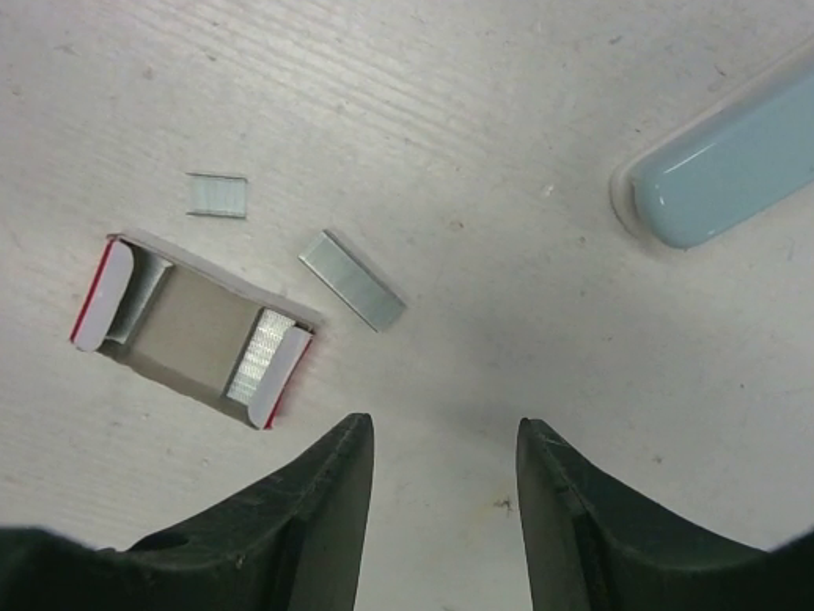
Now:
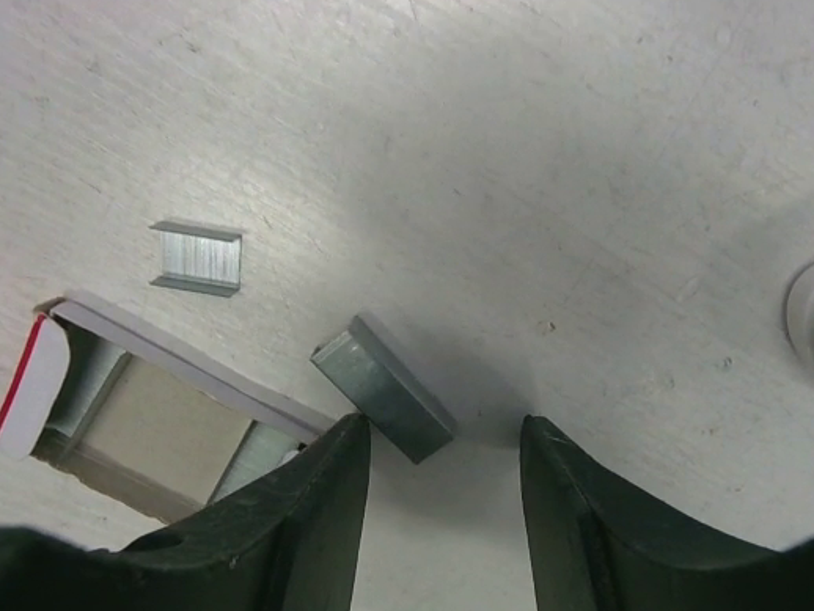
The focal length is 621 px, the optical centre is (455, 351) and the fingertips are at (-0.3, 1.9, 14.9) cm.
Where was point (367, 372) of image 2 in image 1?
[338, 262]
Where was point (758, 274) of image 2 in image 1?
[589, 175]
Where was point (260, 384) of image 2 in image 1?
[262, 288]
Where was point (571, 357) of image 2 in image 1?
[476, 245]
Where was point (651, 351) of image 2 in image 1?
[529, 235]
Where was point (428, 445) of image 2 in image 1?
[388, 315]
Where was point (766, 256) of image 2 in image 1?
[592, 163]
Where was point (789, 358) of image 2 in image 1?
[622, 233]
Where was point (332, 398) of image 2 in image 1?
[314, 288]
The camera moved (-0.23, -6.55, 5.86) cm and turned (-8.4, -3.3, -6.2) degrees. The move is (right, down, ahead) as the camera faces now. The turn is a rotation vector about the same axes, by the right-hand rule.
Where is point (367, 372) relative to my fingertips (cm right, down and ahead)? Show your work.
Same point in image 1: (338, 262)
Lens distortion: small
Corrected for the turn = (338, 262) rotated by (8.4, 3.3, 6.2) degrees = (387, 157)
Shift in y = 157 - 372 = -215 px
Pixels from centre = 157 - 351 = -194 px
Depth = (focal length * move down - pixels from centre * move ahead) / shift = (621 * (-6.55) - (-194) * 5.86) / (-215) = (-4067.55 - (-1136.84)) / (-215) = -2930.71 / (-215) = 13.6 cm
Right of the camera = (x - centre x) * depth / focal length = (367 - 455) * 13.6 / 621 = -1.9 cm
Down from the camera = (y - centre y) * depth / focal length = (372 - 351) * 13.6 / 621 = 0.5 cm
From the fingertips = (right, down, depth) - fingertips = (-1.9, 0.5, 13.6) - (-0.3, 1.9, 14.9) = (-1.6, -1.4, -1.3) cm
Is that point where the fingertips would close? no
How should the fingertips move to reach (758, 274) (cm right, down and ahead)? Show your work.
Same point in image 1: (589, 175)
Lens distortion: small
Corrected for the turn = (589, 175) rotated by (8.4, 3.3, 6.2) degrees = (660, 87)
Shift in y = 87 - 274 = -187 px
Pixels from centre = 87 - 351 = -264 px
Depth = (focal length * move down - pixels from centre * move ahead) / shift = (621 * (-6.55) - (-264) * 5.86) / (-187) = (-4067.55 - (-1547.04)) / (-187) = -2520.51 / (-187) = 13.5 cm
Right of the camera = (x - centre x) * depth / focal length = (758 - 455) * 13.5 / 621 = 6.6 cm
Down from the camera = (y - centre y) * depth / focal length = (274 - 351) * 13.5 / 621 = -1.7 cm
From the fingertips = (right, down, depth) - fingertips = (6.6, -1.7, 13.5) - (-0.3, 1.9, 14.9) = (6.9, -3.6, -1.4) cm
Is that point where the fingertips would close? no
